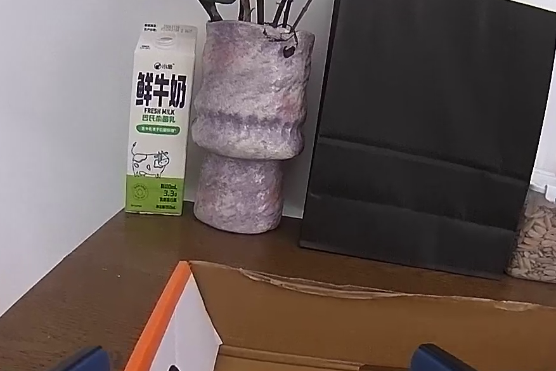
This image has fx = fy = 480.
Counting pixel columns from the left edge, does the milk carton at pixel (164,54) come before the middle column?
yes
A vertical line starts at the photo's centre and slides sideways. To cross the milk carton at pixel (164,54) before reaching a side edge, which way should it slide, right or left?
left
